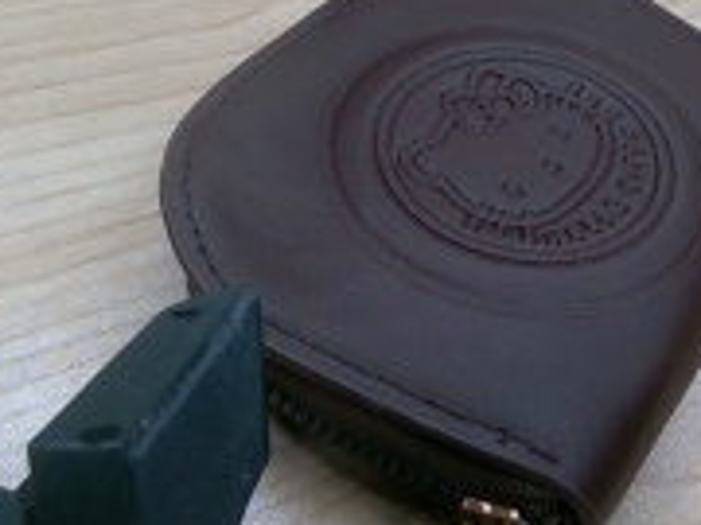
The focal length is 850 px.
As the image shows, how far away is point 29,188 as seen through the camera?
158mm

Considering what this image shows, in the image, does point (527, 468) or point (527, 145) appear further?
point (527, 145)

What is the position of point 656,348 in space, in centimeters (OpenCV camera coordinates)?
(4.4, 1.2, 11.6)

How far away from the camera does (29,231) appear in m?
0.15

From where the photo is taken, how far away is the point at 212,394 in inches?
3.23

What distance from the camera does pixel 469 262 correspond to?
122 millimetres

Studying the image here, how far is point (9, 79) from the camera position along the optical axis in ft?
0.57

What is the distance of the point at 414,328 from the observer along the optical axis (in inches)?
4.57

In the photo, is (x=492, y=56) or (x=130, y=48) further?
(x=130, y=48)

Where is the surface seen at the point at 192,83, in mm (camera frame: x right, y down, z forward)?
(-31, -36, 180)

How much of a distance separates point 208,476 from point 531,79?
95mm

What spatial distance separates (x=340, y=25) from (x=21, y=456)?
0.09 m

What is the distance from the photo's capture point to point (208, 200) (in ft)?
0.41

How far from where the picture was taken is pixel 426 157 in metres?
0.13

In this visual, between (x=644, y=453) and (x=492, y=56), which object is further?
(x=492, y=56)

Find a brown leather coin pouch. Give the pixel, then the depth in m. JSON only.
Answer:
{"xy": [508, 196], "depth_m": 0.130}

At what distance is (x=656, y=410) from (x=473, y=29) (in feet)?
0.25

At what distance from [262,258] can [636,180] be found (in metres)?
0.06
